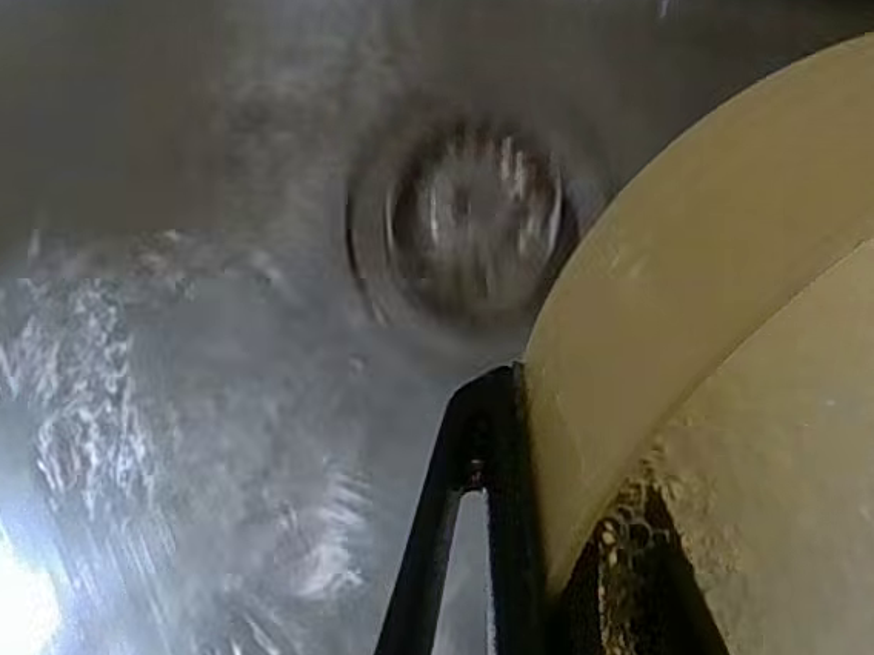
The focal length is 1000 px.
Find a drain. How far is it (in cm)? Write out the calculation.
Pixel: (473, 205)
Endpoints: (400, 323), (519, 124)
Apparent span = √((519 - 400)² + (323 - 124)²) = 232 px
Physical span ≈ 9.8 cm
Depth = focal length · physical span / apparent span = 1000 · 9.8 / 232 = 42.2 cm
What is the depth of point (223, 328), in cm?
38.7
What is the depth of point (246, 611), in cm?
39.9
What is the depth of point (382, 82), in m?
0.398
